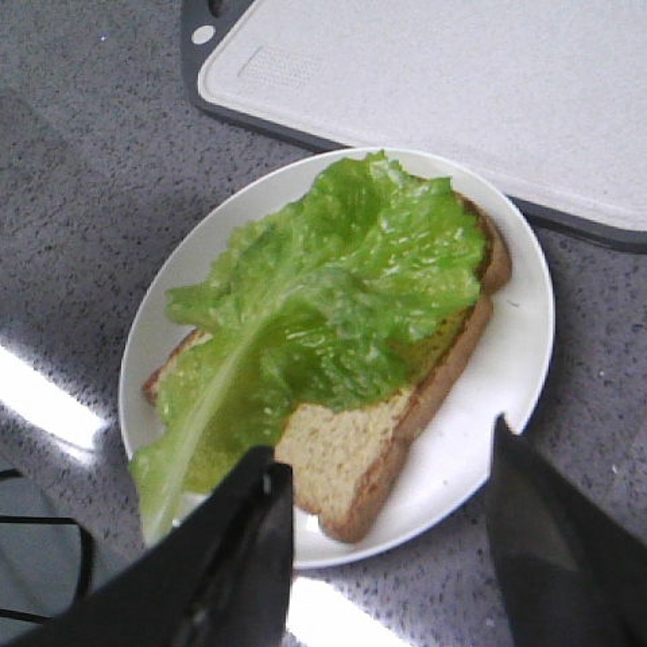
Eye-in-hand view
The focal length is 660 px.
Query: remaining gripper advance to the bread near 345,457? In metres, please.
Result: The fingertips would come level with the bread near 345,457 after a forward move of 0.103 m.
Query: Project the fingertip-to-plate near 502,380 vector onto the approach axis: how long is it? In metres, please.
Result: Projected onto the approach axis, the distance from the fingertips to the plate near 502,380 comes to 0.121 m.
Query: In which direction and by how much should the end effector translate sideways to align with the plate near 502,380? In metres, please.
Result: The lateral offset of the plate near 502,380 from the gripper fingertips is 0.043 m right.
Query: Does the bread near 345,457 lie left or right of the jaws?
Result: The side of the gripper that the bread near 345,457 is on is the left.
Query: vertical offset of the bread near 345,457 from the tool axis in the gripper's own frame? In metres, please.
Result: For the arm to point straight at the bread near 345,457, its up/down shift in the gripper frame is 0.061 m down.
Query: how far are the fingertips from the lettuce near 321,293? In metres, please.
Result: The distance from the fingertips to the lettuce near 321,293 is 0.123 m.
